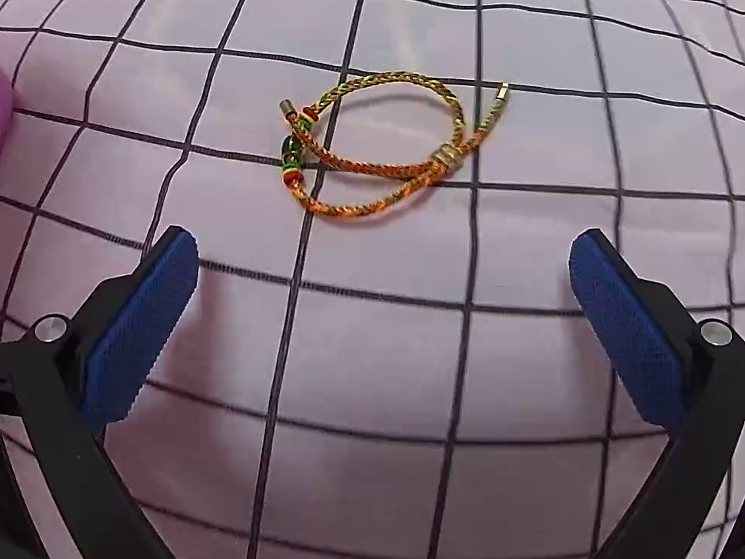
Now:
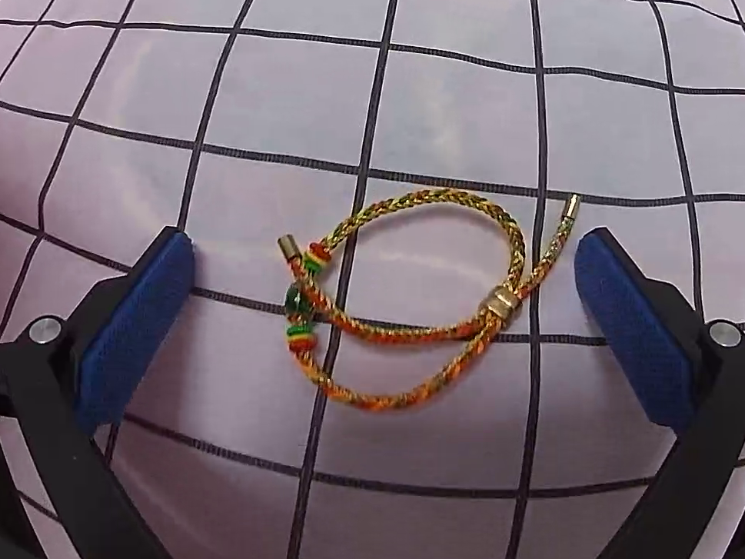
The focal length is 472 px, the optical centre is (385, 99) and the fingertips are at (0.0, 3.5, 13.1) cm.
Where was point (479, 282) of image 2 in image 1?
[430, 141]
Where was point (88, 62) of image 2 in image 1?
[129, 4]
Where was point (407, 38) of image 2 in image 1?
out of view
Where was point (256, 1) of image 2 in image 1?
out of view
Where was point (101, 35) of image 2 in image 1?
out of view
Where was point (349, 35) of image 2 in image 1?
out of view
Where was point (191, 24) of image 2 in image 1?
out of view
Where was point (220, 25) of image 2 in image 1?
out of view
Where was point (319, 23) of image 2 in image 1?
out of view
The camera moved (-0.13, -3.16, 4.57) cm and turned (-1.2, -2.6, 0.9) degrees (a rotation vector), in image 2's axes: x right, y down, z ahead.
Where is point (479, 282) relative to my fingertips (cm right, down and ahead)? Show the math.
Same point in image 1: (430, 141)
Lens distortion: small
Without the rotation = (430, 141) rotated by (1.2, 2.6, -0.9) degrees = (452, 130)
Shift in y = 130 - 282 = -152 px
Pixels from centre = 130 - 99 = 31 px
Depth = (focal length * move down - pixels from centre * move ahead) / shift = (472 * (-3.16) - 31 * 4.57) / (-152) = (-1491.52 - 141.67) / (-152) = -1633.19 / (-152) = 10.7 cm
Right of the camera ≈ 2.3 cm
Down from the camera ≈ 4.4 cm
Offset = (right, down, depth) - fingertips = (2.3, 4.4, 10.7) - (0.0, 3.5, 13.1) = (2.3, 0.9, -2.4) cm
Between the fingers? maybe
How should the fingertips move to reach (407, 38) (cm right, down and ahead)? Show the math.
Same point in image 1: out of view, so can't triangulate
Estimated depth ≈ 14.2 cm
Right of the camera = (x - centre x) * depth / focal length = (407 - 385) * 14.2 / 472 = 0.7 cm
Down from the camera = (y - centre y) * depth / focal length = (38 - 99) * 14.2 / 472 = -1.8 cm
Offset = (right, down, depth) - fingertips = (0.7, -1.8, 14.2) - (0.0, 3.5, 13.1) = (0.7, -5.3, 1.1) cm
Between the fingers? no
